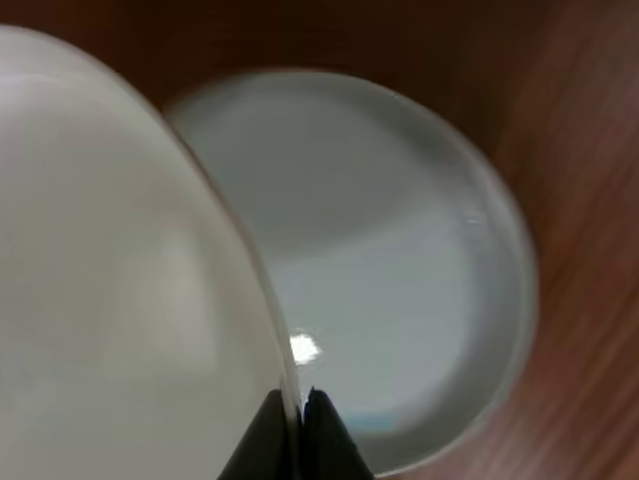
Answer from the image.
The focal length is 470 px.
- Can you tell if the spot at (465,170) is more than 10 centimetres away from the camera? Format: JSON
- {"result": true}
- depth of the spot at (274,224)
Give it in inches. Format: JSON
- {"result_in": 8.5}
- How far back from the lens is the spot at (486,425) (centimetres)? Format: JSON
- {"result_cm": 22.4}
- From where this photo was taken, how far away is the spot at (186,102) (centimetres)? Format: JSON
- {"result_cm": 21.0}
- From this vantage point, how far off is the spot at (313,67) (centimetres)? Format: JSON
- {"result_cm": 19.6}
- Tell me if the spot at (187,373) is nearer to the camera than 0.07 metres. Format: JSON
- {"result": false}
